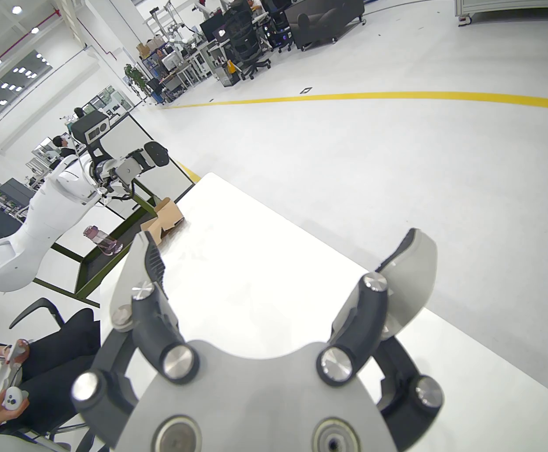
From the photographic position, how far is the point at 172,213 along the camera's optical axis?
637 millimetres

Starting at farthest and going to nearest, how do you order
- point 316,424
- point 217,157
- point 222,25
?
point 222,25
point 217,157
point 316,424

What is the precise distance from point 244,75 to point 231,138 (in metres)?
1.61

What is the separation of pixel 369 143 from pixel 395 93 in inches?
23.72

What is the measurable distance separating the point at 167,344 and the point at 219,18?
4314 millimetres

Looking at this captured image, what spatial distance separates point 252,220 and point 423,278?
486 mm

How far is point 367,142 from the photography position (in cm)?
140.3

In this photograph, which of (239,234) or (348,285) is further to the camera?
(239,234)

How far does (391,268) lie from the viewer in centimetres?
7.8

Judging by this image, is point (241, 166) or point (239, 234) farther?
point (241, 166)

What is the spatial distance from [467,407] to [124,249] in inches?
50.92

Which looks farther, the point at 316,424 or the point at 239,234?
the point at 239,234

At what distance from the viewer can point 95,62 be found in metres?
4.39

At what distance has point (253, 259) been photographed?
47.6 centimetres

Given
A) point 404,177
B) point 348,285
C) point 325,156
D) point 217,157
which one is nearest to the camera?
point 348,285

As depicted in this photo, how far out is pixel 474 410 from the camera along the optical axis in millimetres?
207

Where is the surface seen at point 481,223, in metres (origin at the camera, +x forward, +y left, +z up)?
(0.842, -0.880, 0.008)

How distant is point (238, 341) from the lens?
384mm

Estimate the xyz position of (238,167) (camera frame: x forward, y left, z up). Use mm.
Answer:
(1906, 338, 548)

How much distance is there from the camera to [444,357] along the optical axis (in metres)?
0.25

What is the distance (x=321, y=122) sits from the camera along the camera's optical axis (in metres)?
1.76

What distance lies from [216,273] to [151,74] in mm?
5535

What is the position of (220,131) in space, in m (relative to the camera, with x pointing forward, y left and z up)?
(2.627, 0.702, 1.242)
